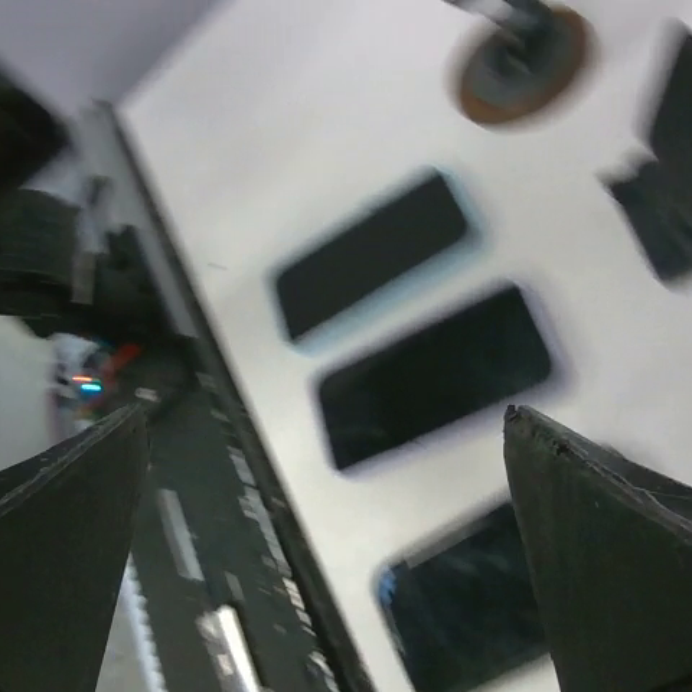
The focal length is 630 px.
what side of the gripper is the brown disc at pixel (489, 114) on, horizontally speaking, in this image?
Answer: Right
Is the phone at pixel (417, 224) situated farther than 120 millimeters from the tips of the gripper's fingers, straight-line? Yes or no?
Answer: Yes
